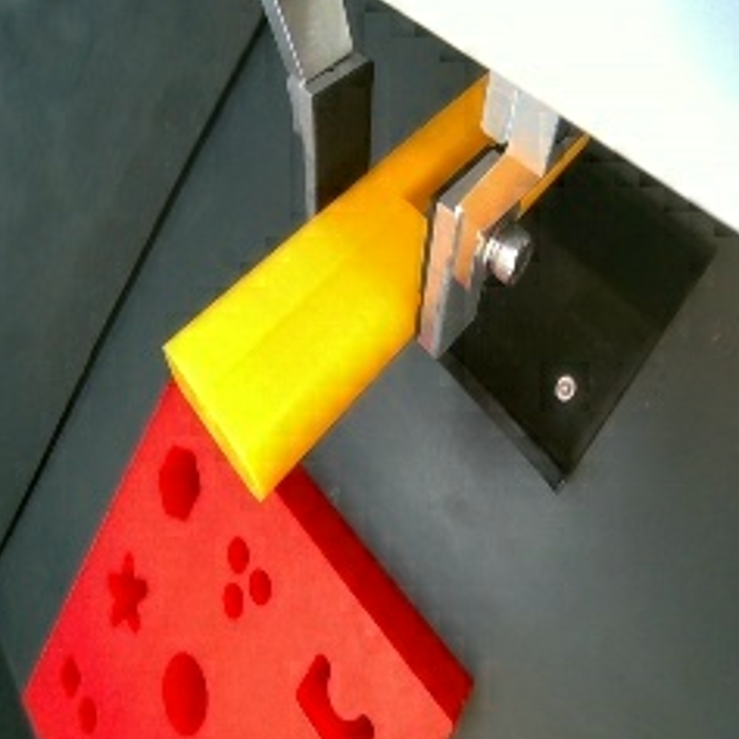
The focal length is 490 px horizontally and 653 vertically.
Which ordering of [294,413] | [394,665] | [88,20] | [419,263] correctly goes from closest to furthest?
[294,413] < [419,263] < [394,665] < [88,20]

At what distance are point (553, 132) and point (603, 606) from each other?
0.22 m

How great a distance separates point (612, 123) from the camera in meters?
0.07

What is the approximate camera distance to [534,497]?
0.27 m

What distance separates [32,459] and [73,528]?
64mm

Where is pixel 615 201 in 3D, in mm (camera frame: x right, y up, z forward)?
(120, 62, 239)

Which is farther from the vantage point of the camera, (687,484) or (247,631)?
(247,631)

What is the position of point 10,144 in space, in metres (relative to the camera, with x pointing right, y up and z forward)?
(-0.269, 0.126, 0.354)

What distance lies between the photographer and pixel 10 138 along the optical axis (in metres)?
0.35

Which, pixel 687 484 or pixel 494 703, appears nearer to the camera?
pixel 687 484

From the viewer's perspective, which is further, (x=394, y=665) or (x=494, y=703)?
(x=494, y=703)

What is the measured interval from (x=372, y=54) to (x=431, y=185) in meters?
0.21

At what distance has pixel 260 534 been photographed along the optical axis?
282 millimetres

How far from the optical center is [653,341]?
25.1 cm

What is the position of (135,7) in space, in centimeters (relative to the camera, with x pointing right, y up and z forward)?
(-17.2, 19.9, 34.9)

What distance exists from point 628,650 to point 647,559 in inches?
1.40

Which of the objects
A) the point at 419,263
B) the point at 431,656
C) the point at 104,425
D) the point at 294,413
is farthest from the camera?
the point at 104,425

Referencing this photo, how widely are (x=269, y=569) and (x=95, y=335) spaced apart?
24.8 cm

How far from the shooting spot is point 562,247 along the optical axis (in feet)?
0.89

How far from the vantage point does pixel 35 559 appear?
1.416ft

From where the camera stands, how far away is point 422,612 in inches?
11.47

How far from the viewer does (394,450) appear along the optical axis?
1.009 ft

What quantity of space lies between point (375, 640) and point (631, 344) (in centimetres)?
17.4
